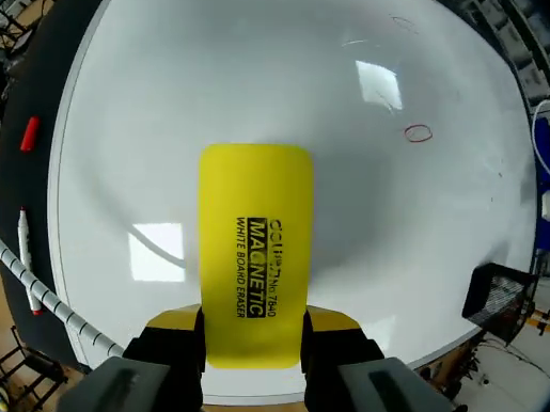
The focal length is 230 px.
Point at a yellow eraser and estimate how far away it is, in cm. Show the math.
Location: (255, 192)
Edge pixels: (200, 256), (309, 256)
Apparent size = 309 - 200 = 109 px
Physical size ≈ 4.3 cm
Depth = focal length * physical size / apparent size = 230 * 4.3 / 109 = 9.1 cm
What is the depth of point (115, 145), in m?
0.152
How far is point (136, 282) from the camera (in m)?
0.157
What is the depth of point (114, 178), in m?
0.154
